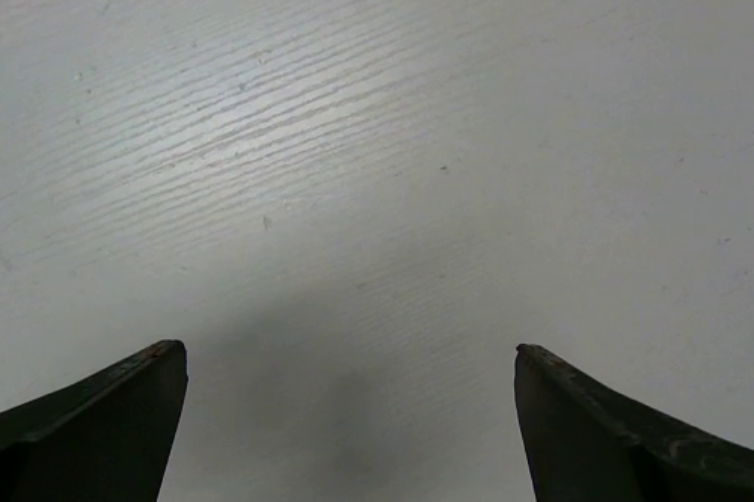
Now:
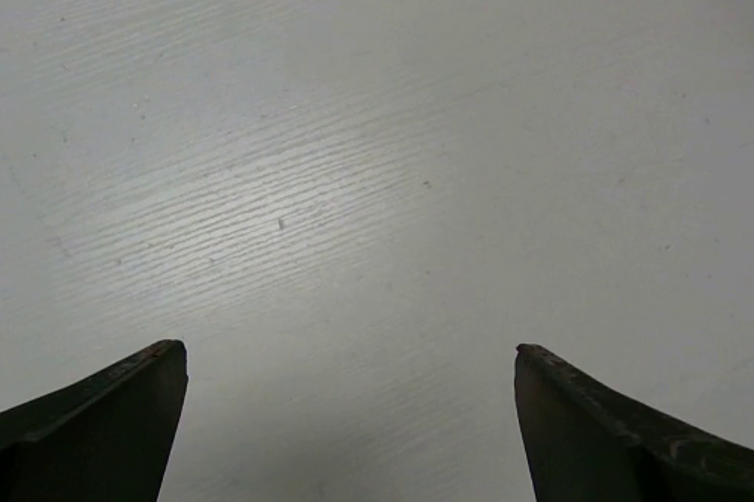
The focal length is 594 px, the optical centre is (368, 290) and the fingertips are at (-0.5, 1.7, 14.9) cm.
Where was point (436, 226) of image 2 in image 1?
[455, 222]
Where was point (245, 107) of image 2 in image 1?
[217, 75]
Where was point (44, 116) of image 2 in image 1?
out of view
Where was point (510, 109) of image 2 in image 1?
[552, 70]
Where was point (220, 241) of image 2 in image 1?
[194, 246]
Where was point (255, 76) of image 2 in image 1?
[229, 32]
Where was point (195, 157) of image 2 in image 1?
[157, 142]
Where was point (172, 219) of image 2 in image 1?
[134, 220]
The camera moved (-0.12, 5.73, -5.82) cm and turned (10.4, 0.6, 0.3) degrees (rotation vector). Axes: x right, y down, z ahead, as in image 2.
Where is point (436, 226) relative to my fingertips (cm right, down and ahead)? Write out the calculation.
In image 1: (455, 222)
Lens distortion: small
With the camera's turn undone = (455, 222) rotated by (-10.4, -0.6, -0.3) degrees = (448, 330)
Parallax in y = 330 − 226 = 104 px
Pixels from centre = 330 − 290 = 40 px
Depth = (focal length × move down − pixels from centre × move ahead) / parallax = (594 × 5.73 − 40 × (-5.82)) / 104 = (3403.62 − (-232.8)) / 104 = 3636.42 / 104 = 35.0 cm
Right of the camera = (x − centre x) × depth / focal length = (436 − 368) × 35.0 / 594 = 4.0 cm
Down from the camera = (y − centre y) × depth / focal length = (226 − 290) × 35.0 / 594 = -3.8 cm
From the fingertips = (right, down, depth) − fingertips = (4.0, -3.8, 35.0) − (-0.5, 1.7, 14.9) = (4.5, -5.5, 20.1) cm
Would the fingertips close on that exact spot? no
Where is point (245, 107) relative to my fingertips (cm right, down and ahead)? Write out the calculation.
In image 1: (217, 75)
Lens distortion: small
With the camera's turn undone = (217, 75) rotated by (-10.4, -0.6, -0.3) degrees = (217, 191)
Parallax in y = 191 − 107 = 84 px
Pixels from centre = 191 − 290 = -99 px
Depth = (focal length × move down − pixels from centre × move ahead) / parallax = (594 × 5.73 − (-99) × (-5.82)) / 84 = (3403.62 − 576.18) / 84 = 2827.44 / 84 = 33.7 cm
Right of the camera = (x − centre x) × depth / focal length = (245 − 368) × 33.7 / 594 = -7.0 cm
Down from the camera = (y − centre y) × depth / focal length = (107 − 290) × 33.7 / 594 = -10.4 cm
From the fingertips = (right, down, depth) − fingertips = (-7.0, -10.4, 33.7) − (-0.5, 1.7, 14.9) = (-6.5, -12.1, 18.8) cm
Would the fingertips close on that exact spot? no
